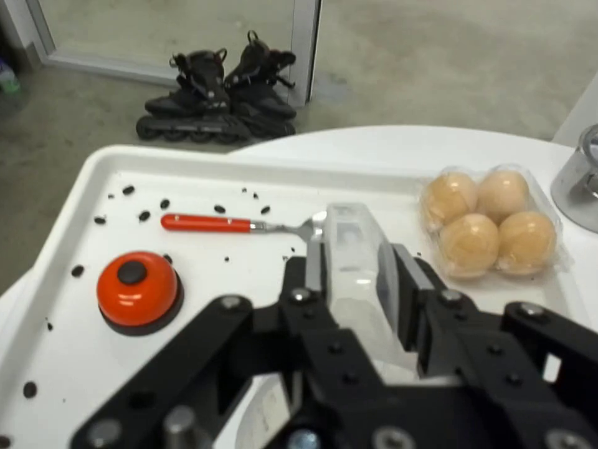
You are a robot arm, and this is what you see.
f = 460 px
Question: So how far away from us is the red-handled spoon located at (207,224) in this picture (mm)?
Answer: Approx. 426 mm.

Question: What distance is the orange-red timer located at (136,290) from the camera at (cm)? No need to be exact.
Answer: Approx. 34 cm.

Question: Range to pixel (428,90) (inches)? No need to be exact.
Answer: Approx. 74 in.

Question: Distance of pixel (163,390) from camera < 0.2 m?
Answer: Yes.

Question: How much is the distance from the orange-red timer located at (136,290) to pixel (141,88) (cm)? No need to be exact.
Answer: Approx. 163 cm.

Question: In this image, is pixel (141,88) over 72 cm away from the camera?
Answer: Yes.

